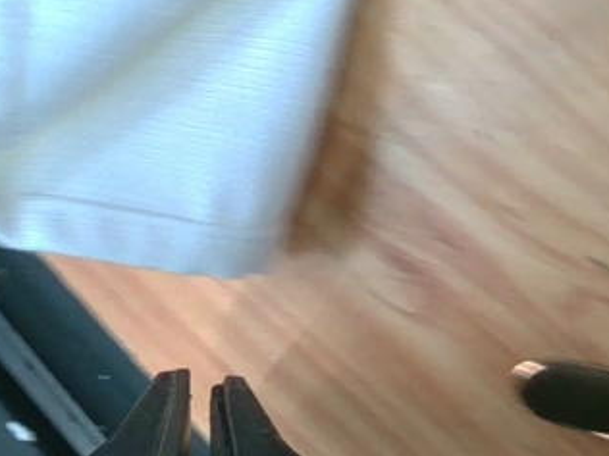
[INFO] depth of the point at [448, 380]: 15 cm
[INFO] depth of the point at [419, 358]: 15 cm
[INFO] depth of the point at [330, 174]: 16 cm
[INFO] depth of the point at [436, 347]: 15 cm
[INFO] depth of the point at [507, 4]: 14 cm
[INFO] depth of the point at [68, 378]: 20 cm
